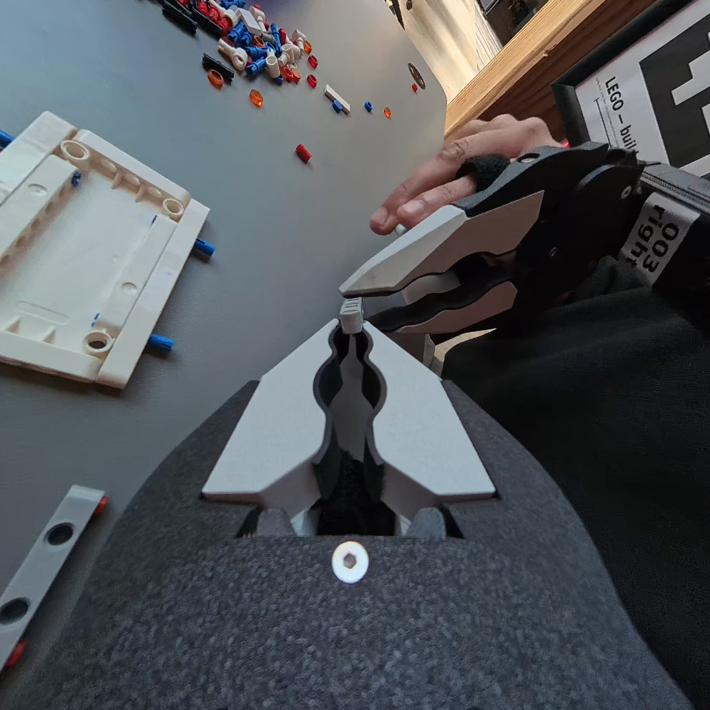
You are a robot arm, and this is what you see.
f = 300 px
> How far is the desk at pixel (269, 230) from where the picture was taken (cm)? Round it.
~16 cm
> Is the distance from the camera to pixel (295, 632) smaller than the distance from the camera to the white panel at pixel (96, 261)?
yes
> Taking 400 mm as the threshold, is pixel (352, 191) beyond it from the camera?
no
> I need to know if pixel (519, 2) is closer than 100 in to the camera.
no
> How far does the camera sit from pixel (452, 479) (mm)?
~67 mm
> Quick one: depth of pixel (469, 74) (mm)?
~3675 mm
